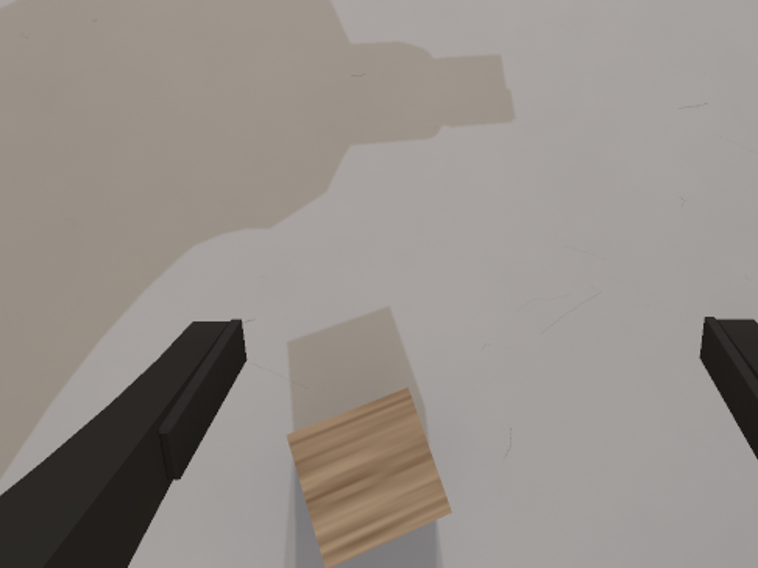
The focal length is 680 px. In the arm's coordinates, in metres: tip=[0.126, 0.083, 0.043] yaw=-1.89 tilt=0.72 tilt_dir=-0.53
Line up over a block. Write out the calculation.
Block: at (367, 476)
Spot straight below the gripper: (412, 393)
Gap right in the image ~ -0.016 m
Gap up in the image ~ -0.026 m
Image right, in the arm's axes = (cos(yaw), sin(yaw)) = (cos(-1.89), sin(-1.89)) = (-0.314, -0.949)
Image up, in the arm's axes = (-sin(yaw), cos(yaw)) = (0.949, -0.314)
Move = gap right * image right + gap up * image up = -0.016 * (-0.314, -0.949) + (-0.026) * (0.949, -0.314) = (-0.020, 0.023) m
Target = tip + move = (0.126, 0.083) + (-0.020, 0.023) = (0.106, 0.106) m
Length of the move = sqrt((-0.020)**2 + 0.023**2) = 0.030 m
Lined up before the move (within 0.02 m)? 0.030 >= 0.02, so no
